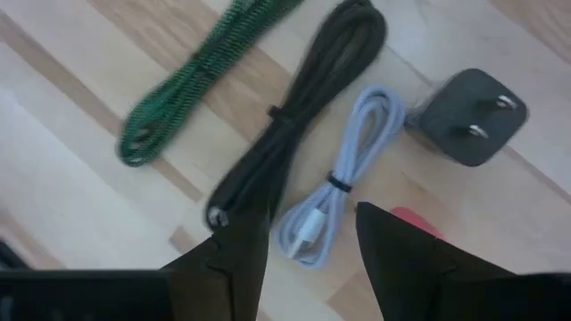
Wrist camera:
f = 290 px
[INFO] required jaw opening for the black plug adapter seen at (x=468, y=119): 3.3 centimetres
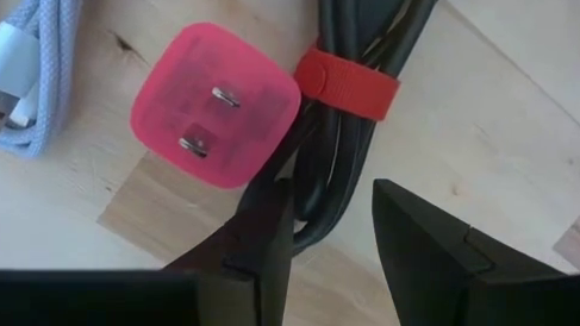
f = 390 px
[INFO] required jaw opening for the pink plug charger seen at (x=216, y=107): 3.4 centimetres
